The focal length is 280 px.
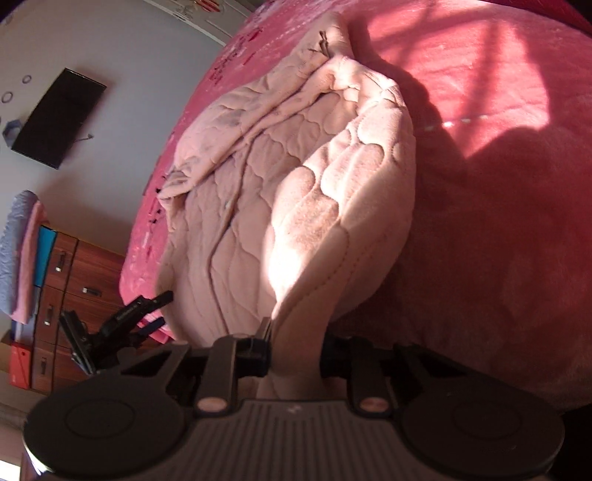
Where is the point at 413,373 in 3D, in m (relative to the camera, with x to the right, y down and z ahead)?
(0.033, 0.032, 0.068)

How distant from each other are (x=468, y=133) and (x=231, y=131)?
285 millimetres

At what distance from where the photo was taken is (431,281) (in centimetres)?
14.6

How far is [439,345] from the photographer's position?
13.2 centimetres

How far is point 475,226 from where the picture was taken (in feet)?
0.446

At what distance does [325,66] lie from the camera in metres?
0.248

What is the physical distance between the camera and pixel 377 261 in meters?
0.113

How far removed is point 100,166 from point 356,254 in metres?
1.815

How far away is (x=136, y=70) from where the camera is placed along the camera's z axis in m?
1.410

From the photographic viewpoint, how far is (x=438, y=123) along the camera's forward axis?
0.566 ft

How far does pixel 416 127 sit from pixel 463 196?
77mm

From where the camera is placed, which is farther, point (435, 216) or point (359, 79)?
point (359, 79)

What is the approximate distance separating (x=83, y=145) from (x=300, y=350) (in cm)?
187.6

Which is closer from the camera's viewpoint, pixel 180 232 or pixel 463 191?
pixel 463 191

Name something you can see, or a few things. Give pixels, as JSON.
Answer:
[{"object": "wooden drawer chest", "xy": [62, 308]}, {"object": "wall-mounted dark screen", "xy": [56, 118]}]

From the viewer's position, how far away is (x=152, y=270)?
0.520 m

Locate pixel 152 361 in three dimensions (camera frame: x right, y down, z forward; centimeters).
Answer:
(-4.6, 3.3, 7.5)

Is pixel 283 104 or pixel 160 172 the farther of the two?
pixel 160 172
